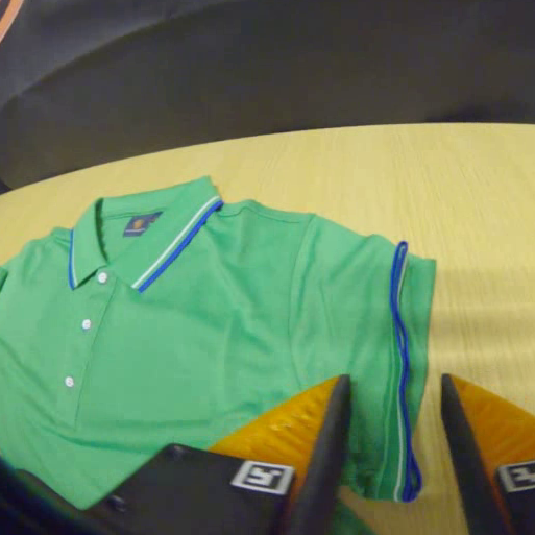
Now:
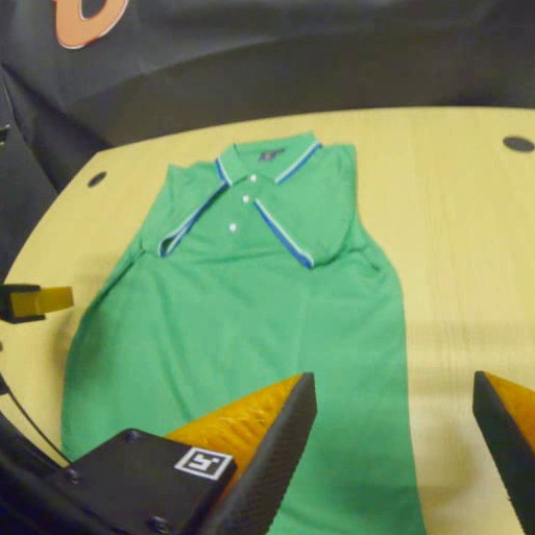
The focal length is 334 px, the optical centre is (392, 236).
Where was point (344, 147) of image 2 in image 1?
[257, 210]
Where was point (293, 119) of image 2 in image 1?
[197, 149]
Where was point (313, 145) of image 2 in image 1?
[208, 204]
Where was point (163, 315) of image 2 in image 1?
out of view
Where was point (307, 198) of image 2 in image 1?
[172, 348]
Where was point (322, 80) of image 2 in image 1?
[236, 82]
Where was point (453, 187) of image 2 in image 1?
[493, 315]
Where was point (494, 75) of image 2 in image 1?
[524, 70]
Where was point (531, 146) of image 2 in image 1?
out of view
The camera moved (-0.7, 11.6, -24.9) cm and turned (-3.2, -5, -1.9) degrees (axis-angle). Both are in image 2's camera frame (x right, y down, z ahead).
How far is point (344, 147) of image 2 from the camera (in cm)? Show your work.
Match in image 1: (257, 210)
Lens distortion: too large to triangulate
Depth by eye ≈ 49.5 cm
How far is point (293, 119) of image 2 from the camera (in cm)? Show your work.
Match in image 1: (197, 149)
Lens distortion: too large to triangulate
Depth by eye ≈ 60.5 cm
